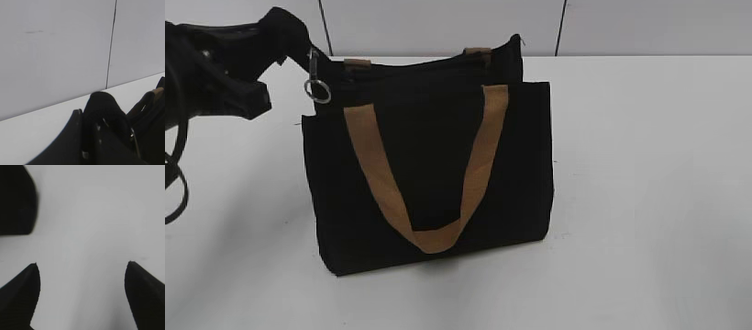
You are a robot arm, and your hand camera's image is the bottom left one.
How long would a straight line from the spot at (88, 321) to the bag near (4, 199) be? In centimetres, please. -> 29.3
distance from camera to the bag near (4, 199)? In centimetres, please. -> 34.4
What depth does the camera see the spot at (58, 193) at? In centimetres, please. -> 49.9
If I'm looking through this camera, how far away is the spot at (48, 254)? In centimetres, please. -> 40.1
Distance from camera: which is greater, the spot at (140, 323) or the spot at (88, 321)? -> spot at (88, 321)
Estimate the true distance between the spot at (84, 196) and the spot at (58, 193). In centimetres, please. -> 8.1
